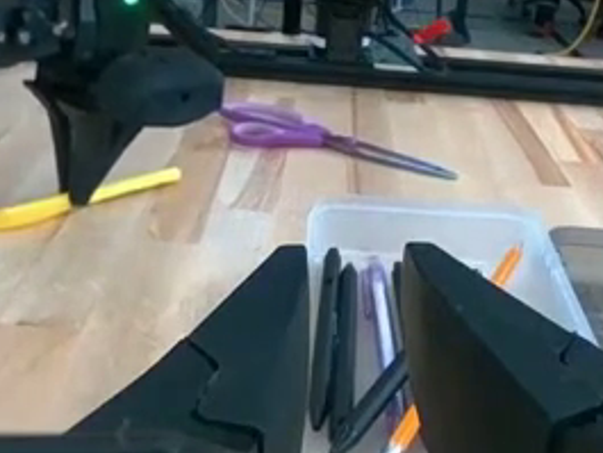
- depth reading for point [26, 219]: 18 inches
- foreground pick, point [278, 262] vs point [217, 244]: point [278, 262]
- which farther point [296, 358] or point [597, 85]: point [597, 85]
